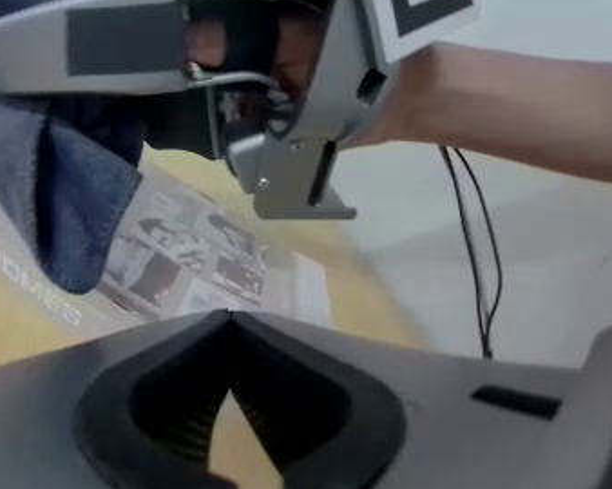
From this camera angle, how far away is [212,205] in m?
0.26

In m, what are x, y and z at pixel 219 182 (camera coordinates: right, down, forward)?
(-0.129, -0.094, 0.395)

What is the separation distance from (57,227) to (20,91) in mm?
56

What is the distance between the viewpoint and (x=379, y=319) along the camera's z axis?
41.2 centimetres

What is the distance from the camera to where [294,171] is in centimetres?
12.7

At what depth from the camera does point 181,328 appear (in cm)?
7.4

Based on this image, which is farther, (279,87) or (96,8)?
(279,87)

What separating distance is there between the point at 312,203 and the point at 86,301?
0.14 m

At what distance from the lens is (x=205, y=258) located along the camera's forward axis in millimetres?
206

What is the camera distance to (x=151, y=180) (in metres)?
0.22

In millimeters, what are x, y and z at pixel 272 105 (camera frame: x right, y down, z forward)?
(-12, -60, 108)

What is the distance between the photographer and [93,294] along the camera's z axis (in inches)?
4.86

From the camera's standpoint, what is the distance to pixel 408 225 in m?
0.52

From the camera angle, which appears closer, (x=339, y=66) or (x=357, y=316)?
(x=339, y=66)

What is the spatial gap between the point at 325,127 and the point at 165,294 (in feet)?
0.45

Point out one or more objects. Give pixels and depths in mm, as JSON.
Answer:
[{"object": "book", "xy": [201, 252], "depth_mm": 207}]

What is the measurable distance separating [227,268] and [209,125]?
12.6 cm

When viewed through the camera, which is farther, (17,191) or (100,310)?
(100,310)
